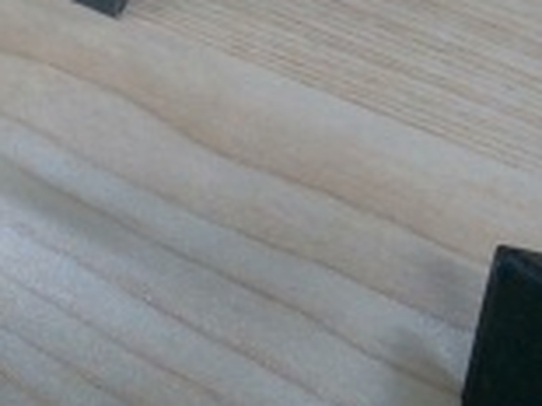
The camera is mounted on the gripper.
> Camera distance of the spot at (407, 358)? In millimeters, please. Answer in JSON.
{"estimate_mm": 110}
> What is the depth value of the spot at (218, 309)? In millimeters, please. Answer in JSON.
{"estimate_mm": 108}
> Report the point-to-point distance between the spot at (407, 358) and the spot at (218, 309). In millimeters, please. Answer in JSON.
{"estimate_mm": 26}
> How far off is the spot at (337, 253) from whoever took this picture? In millimeters, please. Answer in JSON.
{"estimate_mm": 117}
> How far does the camera sit from the spot at (82, 68)? In millimeters, please. Answer in JSON.
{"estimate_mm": 126}
> Which is closer to the camera if you compare the spot at (92, 64) and the spot at (75, 274)? Answer in JSON.
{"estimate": "spot at (75, 274)"}
> Tell me the distance between the camera and the spot at (211, 232). In millimeters, please. Answer in JSON.
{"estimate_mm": 114}
